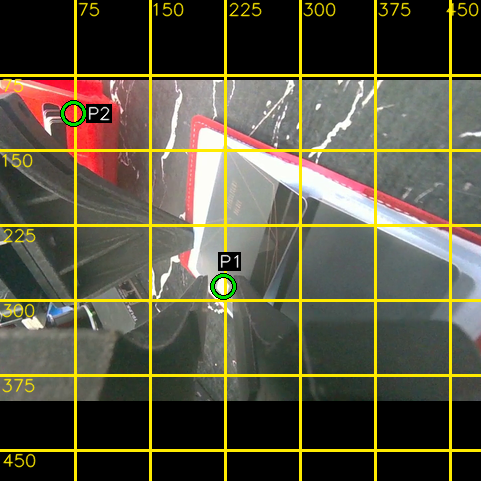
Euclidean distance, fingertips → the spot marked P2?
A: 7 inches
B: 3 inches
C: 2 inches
A
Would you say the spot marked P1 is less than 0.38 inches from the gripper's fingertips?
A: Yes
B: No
B
